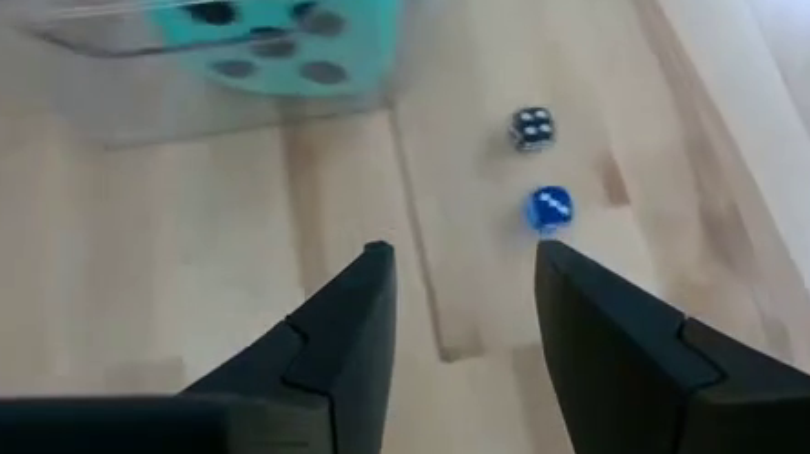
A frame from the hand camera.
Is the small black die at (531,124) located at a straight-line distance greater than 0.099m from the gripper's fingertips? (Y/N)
Y

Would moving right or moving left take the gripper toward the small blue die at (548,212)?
right

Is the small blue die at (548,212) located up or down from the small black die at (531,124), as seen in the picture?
down

